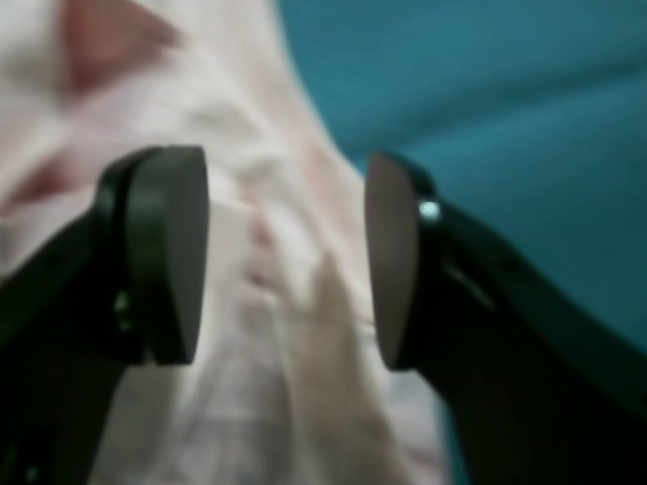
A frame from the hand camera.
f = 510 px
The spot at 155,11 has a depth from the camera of 16 centimeters.
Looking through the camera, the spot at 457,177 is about 15 centimeters away.
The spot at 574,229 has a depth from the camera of 14 centimeters.
